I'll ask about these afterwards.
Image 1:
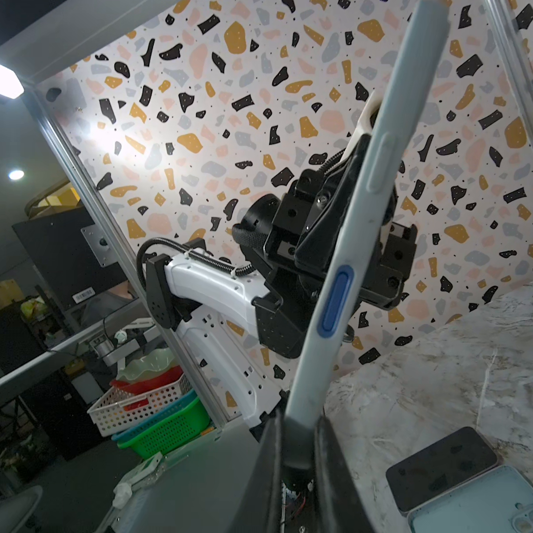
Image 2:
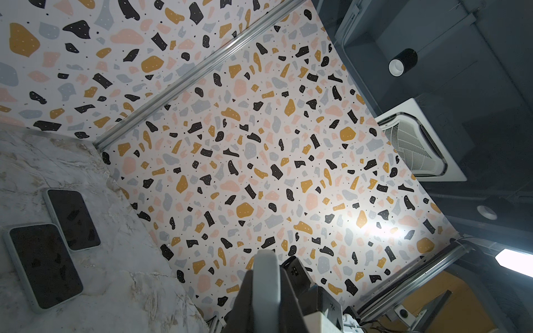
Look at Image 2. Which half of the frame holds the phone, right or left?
Left.
